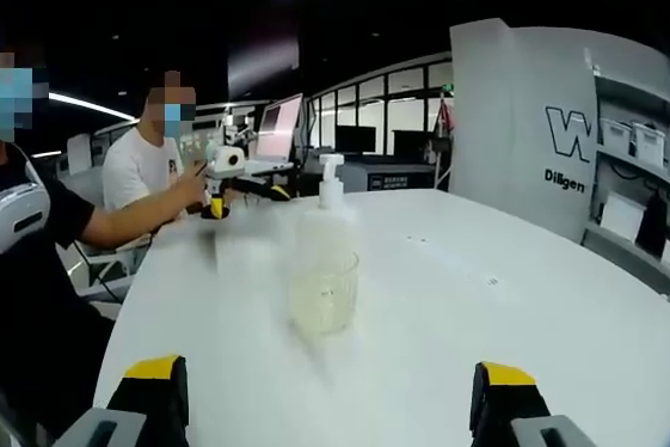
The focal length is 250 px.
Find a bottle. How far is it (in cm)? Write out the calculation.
Pixel: (324, 262)
Edge pixels: (320, 334), (332, 154)
Apparent span = √((332 − 320)² + (334 − 154)²) = 180 px
True span ≈ 21.7 cm
Depth = focal length × true span ÷ apparent span = 250 × 21.7 ÷ 180 = 30.1 cm
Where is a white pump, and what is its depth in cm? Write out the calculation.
Pixel: (331, 187)
Edge pixels: (331, 154), (331, 208)
Apparent span = 208 − 154 = 54 px
True span ≈ 6.9 cm
Depth = focal length × true span ÷ apparent span = 250 × 6.9 ÷ 54 = 31.9 cm
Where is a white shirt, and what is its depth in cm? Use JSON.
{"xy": [140, 169], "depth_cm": 65.0}
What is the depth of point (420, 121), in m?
3.199
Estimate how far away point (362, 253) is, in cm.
46.8
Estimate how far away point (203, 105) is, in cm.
443.3
